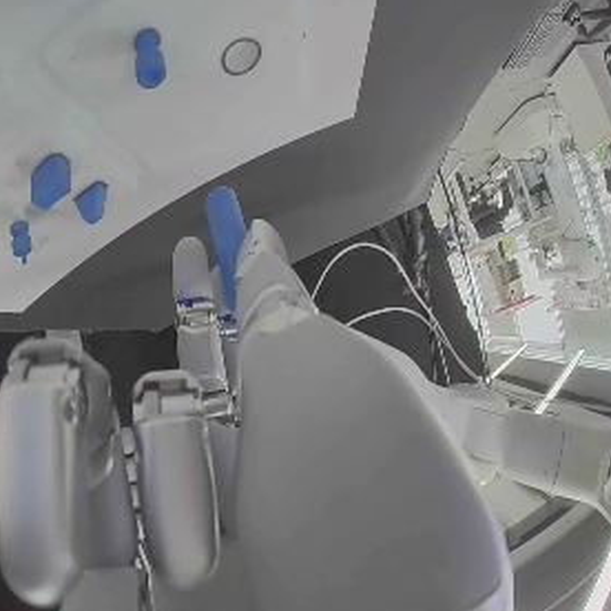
range the surface at x=530, y=116 to the surface at x=521, y=474 = 3.139 m.
the surface at x=521, y=474 depth (from camera) = 0.327 m.
d(the surface at x=282, y=158, the surface at x=198, y=160) = 0.089 m.
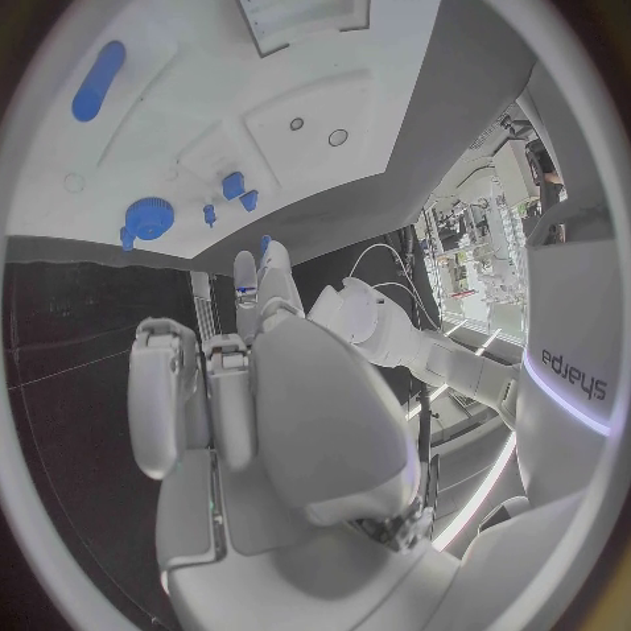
range the surface at x=251, y=226 to the surface at x=236, y=126 = 0.201 m.
the surface at x=218, y=184 depth (from camera) = 0.164 m.
d(the surface at x=339, y=116, the surface at x=202, y=251) = 0.317 m.
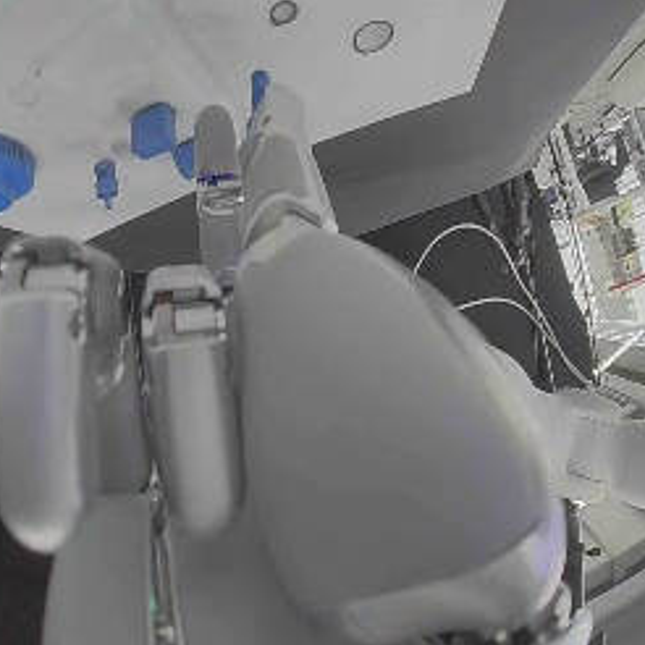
range the surface at x=179, y=72 to the surface at x=45, y=163 = 0.115 m.
the surface at x=132, y=17 depth (from camera) = 0.106 m.
d(the surface at x=179, y=119, the surface at x=132, y=17) = 0.070 m.
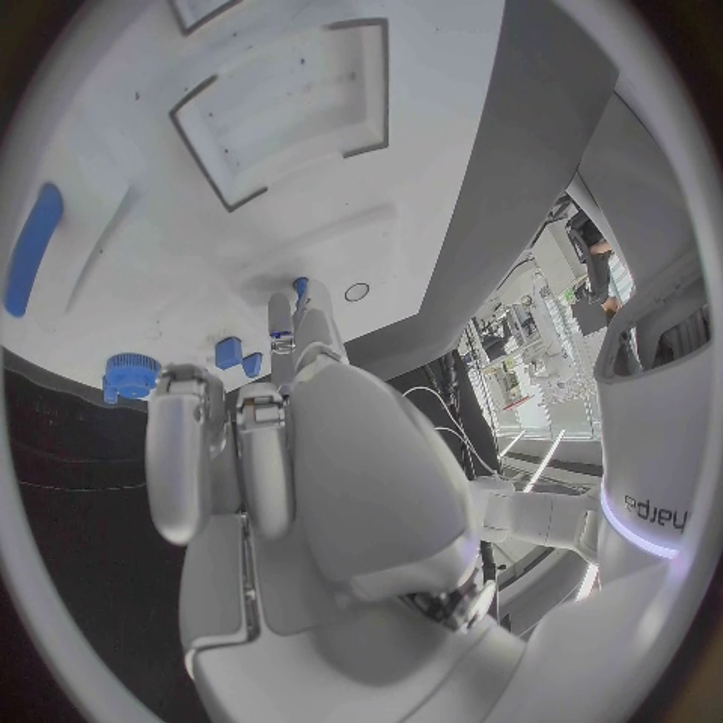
range the surface at x=395, y=344 to the small blue block located at x=228, y=354 = 0.287 m.
the small blue block located at x=228, y=354 depth (from camera) = 0.154 m.
d(the surface at x=318, y=223, the surface at x=430, y=327) = 0.306 m.
